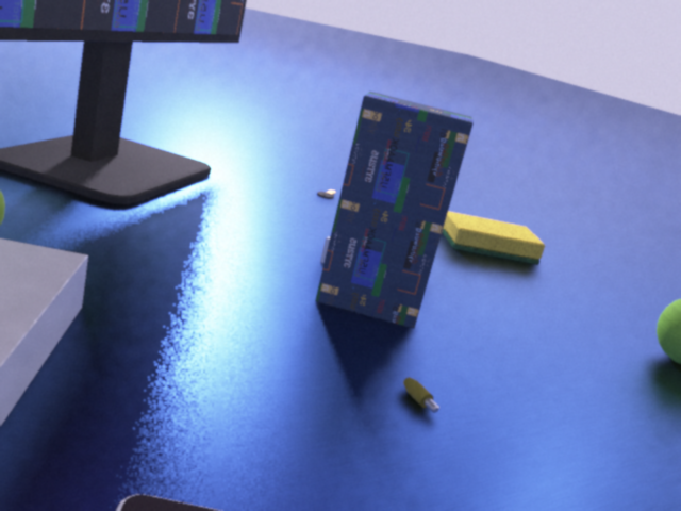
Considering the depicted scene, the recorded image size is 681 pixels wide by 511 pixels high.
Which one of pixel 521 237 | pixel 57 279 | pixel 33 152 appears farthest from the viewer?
pixel 521 237

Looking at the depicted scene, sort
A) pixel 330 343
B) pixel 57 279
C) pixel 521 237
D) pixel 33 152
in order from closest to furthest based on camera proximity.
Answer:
pixel 57 279 < pixel 330 343 < pixel 33 152 < pixel 521 237

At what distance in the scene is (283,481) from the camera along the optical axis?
39.0 centimetres

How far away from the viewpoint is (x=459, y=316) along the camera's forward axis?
2.183ft

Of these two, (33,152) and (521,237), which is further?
(521,237)

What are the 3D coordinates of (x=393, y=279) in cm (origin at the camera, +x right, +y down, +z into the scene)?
(4.2, 1.9, 60.6)

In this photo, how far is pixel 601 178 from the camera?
5.308 feet

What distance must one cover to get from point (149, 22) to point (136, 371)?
50.2cm

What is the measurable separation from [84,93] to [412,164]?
16.03 inches

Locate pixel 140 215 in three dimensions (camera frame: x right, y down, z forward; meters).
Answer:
(-0.191, -0.038, 0.724)

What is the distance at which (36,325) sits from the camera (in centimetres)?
40.9

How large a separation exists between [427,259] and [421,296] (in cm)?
3.2

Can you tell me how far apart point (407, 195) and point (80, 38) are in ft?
1.197

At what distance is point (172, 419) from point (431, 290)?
35.0 centimetres

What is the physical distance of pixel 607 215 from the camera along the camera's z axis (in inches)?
49.10

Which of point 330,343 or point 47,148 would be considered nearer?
point 330,343

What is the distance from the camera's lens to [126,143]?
0.930 metres

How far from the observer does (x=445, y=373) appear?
1.814 feet

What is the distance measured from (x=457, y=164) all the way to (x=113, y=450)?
0.325 m

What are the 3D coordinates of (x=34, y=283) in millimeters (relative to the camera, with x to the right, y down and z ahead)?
(-181, 17, 448)

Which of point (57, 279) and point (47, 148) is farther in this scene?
point (47, 148)

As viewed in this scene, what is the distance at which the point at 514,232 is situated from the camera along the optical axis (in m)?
0.887

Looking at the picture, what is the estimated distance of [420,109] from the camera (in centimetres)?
56.6
